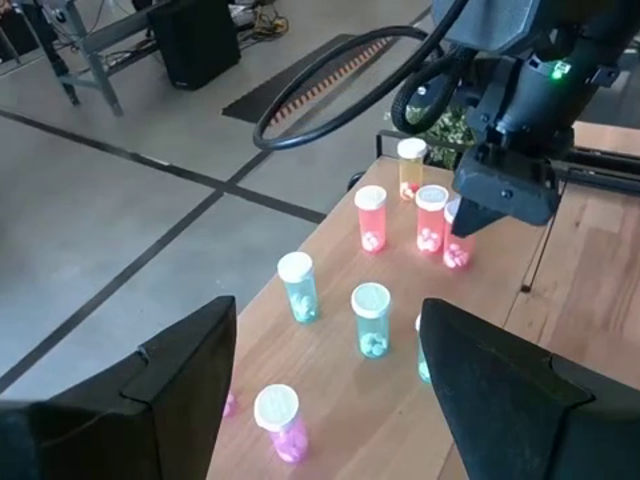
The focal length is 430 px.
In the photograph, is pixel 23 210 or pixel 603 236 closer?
pixel 603 236

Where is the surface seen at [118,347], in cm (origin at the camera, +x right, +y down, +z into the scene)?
(-75.9, 40.3, 157.6)

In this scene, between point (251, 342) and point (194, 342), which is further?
point (251, 342)

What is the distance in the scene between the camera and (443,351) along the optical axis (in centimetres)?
9.4

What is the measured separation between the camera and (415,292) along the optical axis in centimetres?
36.9

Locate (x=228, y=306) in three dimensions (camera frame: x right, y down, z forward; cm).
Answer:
(-2.1, 1.5, 9.7)

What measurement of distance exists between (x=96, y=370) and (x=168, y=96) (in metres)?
2.303

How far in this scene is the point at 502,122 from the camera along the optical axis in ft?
1.024

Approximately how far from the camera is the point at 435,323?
0.098 meters

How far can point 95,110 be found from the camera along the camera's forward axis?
125.55 inches

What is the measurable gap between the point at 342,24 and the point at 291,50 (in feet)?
1.973

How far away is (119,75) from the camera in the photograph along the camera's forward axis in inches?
143.26

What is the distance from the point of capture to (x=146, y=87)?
337.4 cm

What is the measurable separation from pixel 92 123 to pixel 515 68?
3348 mm

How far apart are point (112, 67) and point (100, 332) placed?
251.0 cm

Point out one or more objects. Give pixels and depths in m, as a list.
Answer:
- red bottles [432, 218]: 0.389 m

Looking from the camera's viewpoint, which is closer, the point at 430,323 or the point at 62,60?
the point at 430,323

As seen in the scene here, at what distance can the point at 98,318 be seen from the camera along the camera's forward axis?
1.691 metres
